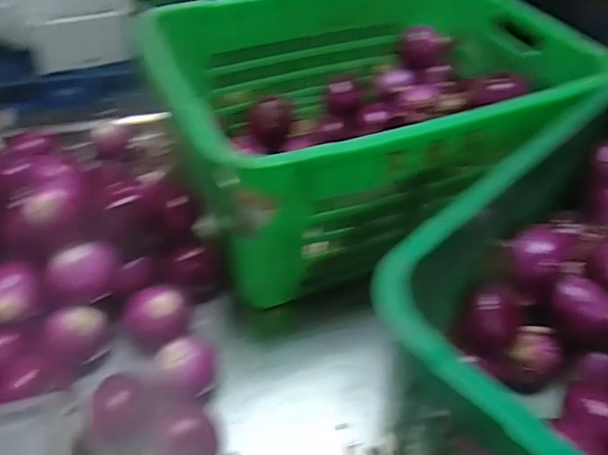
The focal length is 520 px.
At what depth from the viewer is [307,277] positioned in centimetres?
67.6

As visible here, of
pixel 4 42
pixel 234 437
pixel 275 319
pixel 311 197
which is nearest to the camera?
pixel 311 197

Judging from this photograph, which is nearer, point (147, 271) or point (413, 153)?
point (413, 153)

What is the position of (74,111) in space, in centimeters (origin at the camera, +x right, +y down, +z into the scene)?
(-92.5, -47.0, 208.6)

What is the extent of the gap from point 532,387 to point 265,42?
0.62m

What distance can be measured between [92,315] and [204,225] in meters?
0.19

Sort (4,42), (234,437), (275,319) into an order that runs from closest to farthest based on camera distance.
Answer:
(234,437) < (275,319) < (4,42)

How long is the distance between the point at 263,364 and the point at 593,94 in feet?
1.74

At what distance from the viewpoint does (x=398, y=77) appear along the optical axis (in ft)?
3.14

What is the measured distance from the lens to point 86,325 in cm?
64.1

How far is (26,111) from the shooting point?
80.42 inches

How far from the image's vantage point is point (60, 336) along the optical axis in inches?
24.64

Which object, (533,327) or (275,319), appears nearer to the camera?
(533,327)

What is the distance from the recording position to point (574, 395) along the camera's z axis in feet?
1.94

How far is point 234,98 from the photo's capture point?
86.4 centimetres

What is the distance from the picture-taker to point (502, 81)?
792 mm

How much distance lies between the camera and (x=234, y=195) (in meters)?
0.56

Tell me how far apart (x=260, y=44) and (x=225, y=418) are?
0.56m

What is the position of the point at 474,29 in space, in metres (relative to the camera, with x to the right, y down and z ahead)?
(0.288, -0.335, 0.882)

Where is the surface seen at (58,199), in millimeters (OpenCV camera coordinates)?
(-290, -34, 611)

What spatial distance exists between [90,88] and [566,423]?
199.8cm

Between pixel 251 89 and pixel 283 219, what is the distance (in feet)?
1.15
